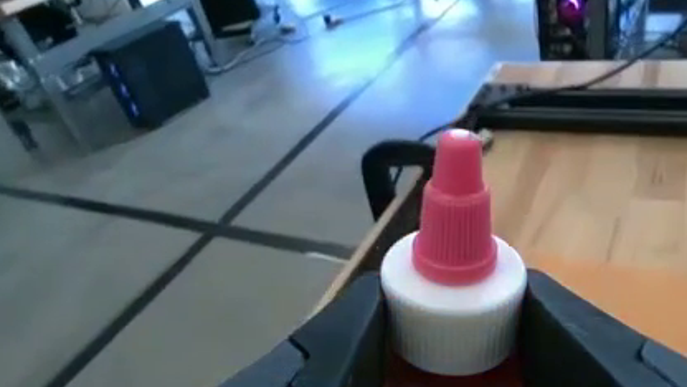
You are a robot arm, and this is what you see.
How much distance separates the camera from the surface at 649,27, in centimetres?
223.4 cm.

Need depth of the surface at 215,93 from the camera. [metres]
3.401 m.

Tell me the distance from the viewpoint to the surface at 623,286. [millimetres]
380 mm.

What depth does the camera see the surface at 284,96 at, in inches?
122.3 in.

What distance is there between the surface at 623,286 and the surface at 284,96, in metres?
2.844 m.

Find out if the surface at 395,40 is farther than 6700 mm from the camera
Nope.

